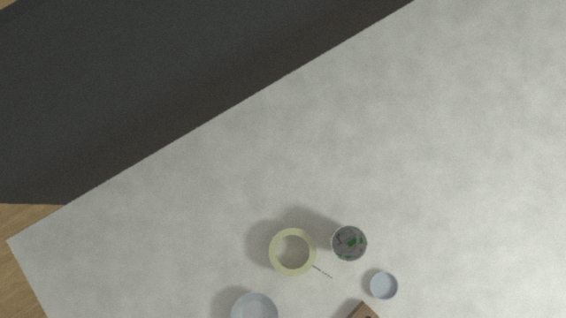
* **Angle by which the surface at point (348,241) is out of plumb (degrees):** 90
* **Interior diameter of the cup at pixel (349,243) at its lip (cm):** 7.4
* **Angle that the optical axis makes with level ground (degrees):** 84
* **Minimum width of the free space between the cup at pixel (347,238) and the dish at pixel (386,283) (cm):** 6.9
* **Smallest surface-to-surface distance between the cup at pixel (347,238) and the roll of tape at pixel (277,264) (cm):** 3.3
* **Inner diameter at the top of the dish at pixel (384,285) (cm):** 6.0
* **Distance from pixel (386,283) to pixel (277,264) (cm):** 25.9
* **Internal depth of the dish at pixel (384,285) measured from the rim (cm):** 1.5
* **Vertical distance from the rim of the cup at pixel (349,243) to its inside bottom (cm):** 10.0
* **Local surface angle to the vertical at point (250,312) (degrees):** 90
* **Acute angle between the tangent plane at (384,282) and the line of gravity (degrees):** 90
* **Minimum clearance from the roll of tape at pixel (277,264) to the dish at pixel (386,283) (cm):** 13.6
